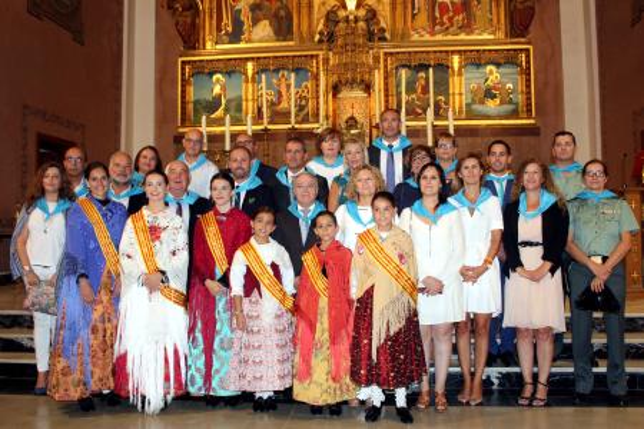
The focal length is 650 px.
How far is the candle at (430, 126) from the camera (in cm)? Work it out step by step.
Edge pixels: (429, 106), (429, 146)
Actual span ≈ 36.4 cm
Span in pixels = 146 - 106 = 40 px
Distance = focal length * actual span / span in pixels = 650 * 36.4 / 40 = 591.5 cm
